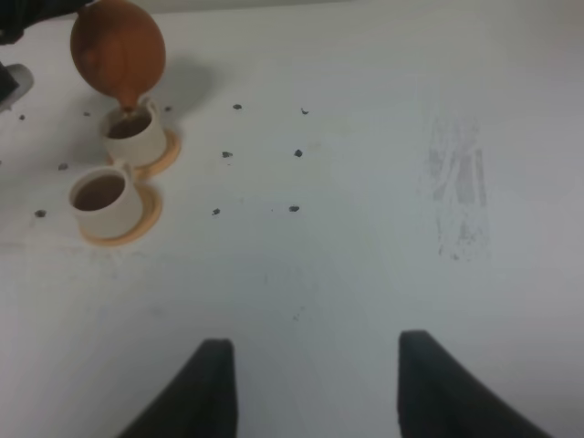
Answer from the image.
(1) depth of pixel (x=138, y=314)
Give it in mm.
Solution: 432 millimetres
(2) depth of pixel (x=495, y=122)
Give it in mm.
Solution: 513 millimetres
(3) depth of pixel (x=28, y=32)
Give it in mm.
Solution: 760 millimetres
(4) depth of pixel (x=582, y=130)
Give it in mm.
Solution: 490 millimetres
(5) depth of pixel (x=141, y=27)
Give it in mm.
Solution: 471 millimetres
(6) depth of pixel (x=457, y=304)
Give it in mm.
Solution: 397 millimetres
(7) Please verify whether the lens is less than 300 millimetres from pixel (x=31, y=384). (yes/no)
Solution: no
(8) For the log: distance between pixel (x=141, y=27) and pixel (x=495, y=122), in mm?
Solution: 327 millimetres
